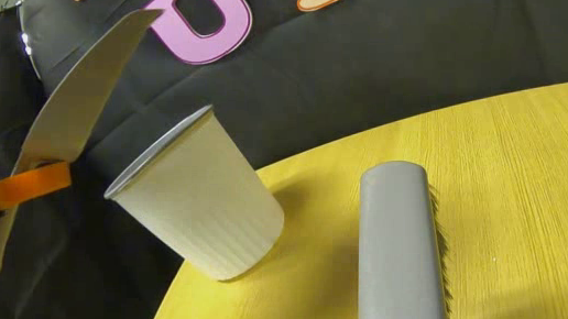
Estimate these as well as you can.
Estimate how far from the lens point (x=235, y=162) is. 40.8 cm.
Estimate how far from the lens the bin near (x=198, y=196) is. 37.1 cm.
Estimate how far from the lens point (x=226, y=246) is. 39.5 cm.
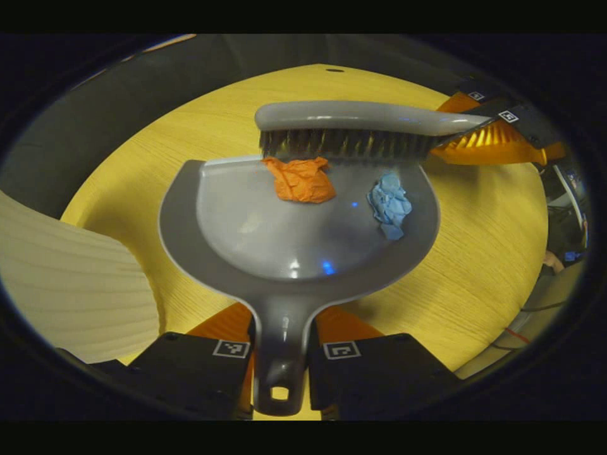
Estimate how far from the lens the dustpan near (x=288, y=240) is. 16.6 cm.
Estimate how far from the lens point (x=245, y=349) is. 6.9 cm.
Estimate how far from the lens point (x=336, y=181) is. 18.3 cm.
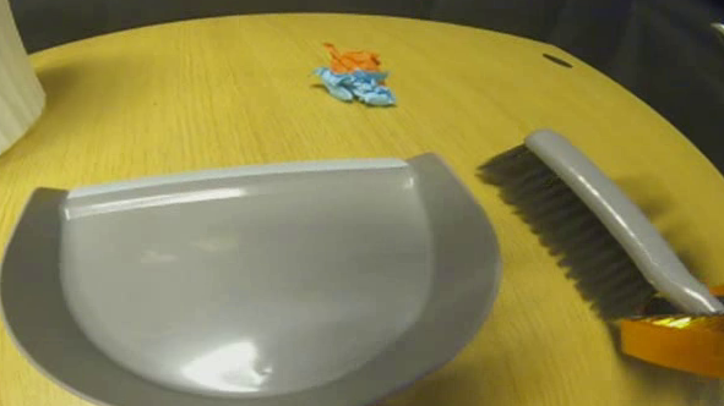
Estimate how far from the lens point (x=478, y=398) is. 15.2 cm.
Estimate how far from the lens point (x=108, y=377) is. 10.5 cm.
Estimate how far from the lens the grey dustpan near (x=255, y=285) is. 16.1 cm.
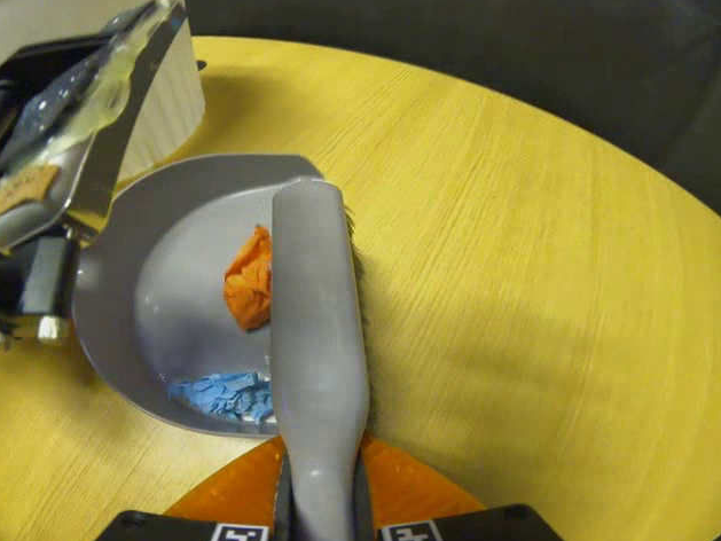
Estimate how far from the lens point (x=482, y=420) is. 22.9 cm.
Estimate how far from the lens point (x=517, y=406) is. 23.7 cm.
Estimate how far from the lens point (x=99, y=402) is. 20.9 cm.
